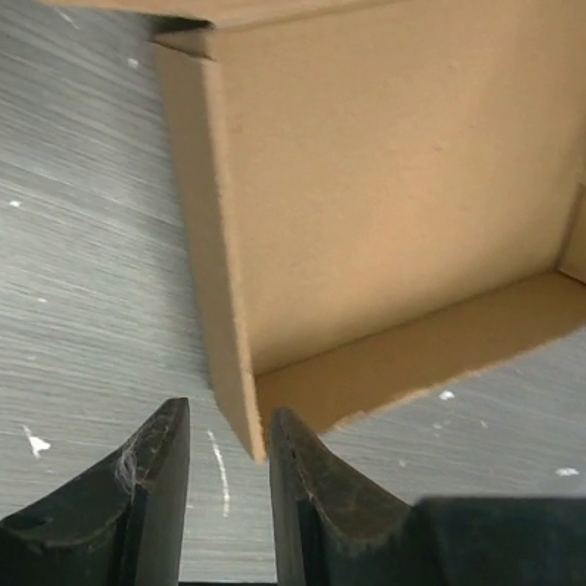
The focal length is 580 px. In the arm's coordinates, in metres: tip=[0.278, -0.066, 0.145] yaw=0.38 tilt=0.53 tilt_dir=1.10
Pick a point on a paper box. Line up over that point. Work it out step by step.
Paper box: at (412, 209)
Going straight down, the gripper lands at: (103, 235)
Offset right in the picture ≈ 0.168 m
Offset up in the picture ≈ -0.007 m (measured in the arm's xy plane; from this camera angle, the point appears above the landing spot)
Picture right, in the arm's axes = (cos(yaw), sin(yaw)) = (cos(0.38), sin(0.38)) = (0.929, 0.371)
Picture up, in the arm's axes = (-sin(yaw), cos(yaw)) = (-0.371, 0.929)
Move = offset right · picture right + offset up · picture up = 0.168 · (0.929, 0.371) + (-0.007) · (-0.371, 0.929) = (0.159, 0.056) m
New position = tip + move = (0.278, -0.066) + (0.159, 0.056) = (0.437, -0.010) m
Distance to move = √(0.159² + 0.056²) = 0.169 m
Lined up before moving (within 0.02 m)? 0.169 ≥ 0.02, so no
